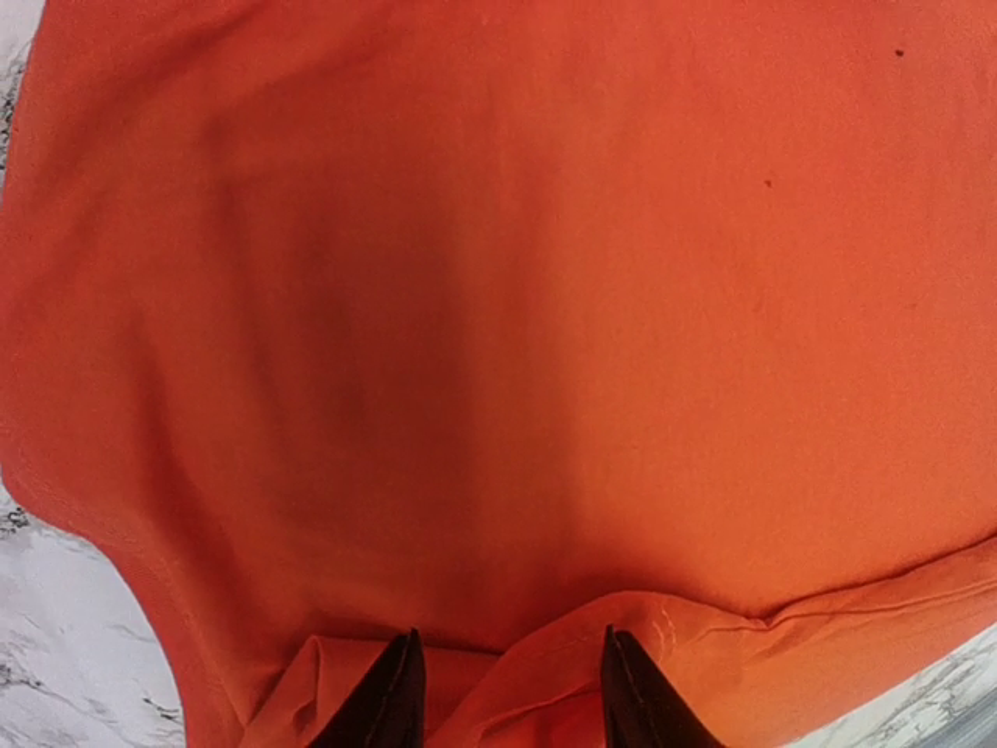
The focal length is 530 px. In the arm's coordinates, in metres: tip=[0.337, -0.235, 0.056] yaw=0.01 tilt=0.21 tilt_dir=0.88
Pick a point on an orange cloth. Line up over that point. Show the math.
Orange cloth: pixel (507, 328)
Where the gripper would land: (490, 544)
Offset right in the picture ≈ 0.006 m
Offset up in the picture ≈ 0.056 m
Picture right, in the arm's axes = (cos(yaw), sin(yaw)) = (cos(0.01), sin(0.01)) = (1.000, 0.010)
Picture up, in the arm's axes = (-sin(yaw), cos(yaw)) = (-0.010, 1.000)
Move = offset right × picture right + offset up × picture up = 0.006 × (1.000, 0.010) + 0.056 × (-0.010, 1.000) = (0.005, 0.056) m
Goal = tip + move = (0.337, -0.235) + (0.005, 0.056) = (0.342, -0.179) m
Length of the move = √(0.005² + 0.056²) = 0.056 m
Lined up before moving (within 0.02 m)? 0.056 ≥ 0.02, so no
